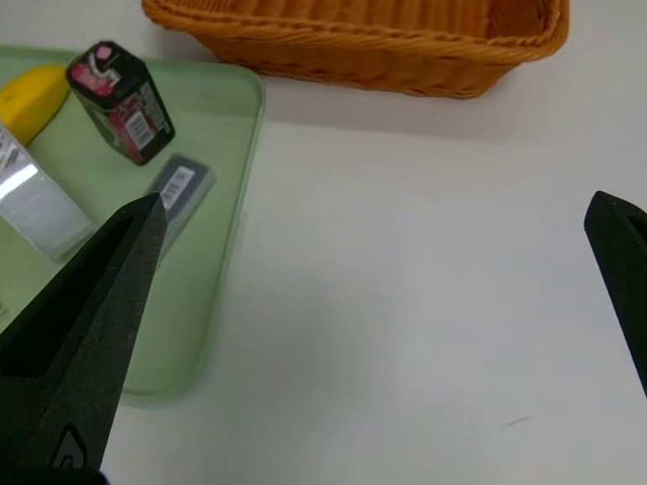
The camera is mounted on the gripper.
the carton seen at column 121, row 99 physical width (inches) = 2.0
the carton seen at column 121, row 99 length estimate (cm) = 8.4
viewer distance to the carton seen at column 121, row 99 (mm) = 352
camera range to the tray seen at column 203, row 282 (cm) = 37.6
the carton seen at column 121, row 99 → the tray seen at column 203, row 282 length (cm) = 13.2
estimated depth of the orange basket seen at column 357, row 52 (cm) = 39.4
